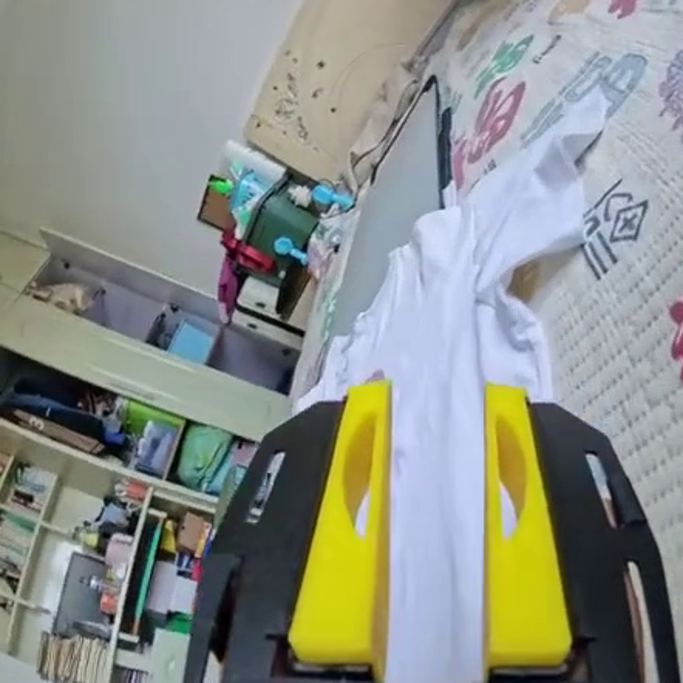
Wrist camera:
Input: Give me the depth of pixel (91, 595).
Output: 249.4 cm
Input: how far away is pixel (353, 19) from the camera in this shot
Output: 185.4 cm
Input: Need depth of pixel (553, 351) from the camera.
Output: 29.4 cm
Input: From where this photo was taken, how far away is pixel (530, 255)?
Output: 37.3 cm
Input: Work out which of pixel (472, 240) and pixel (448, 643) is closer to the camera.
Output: pixel (448, 643)
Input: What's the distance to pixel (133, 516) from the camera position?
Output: 275.2 cm
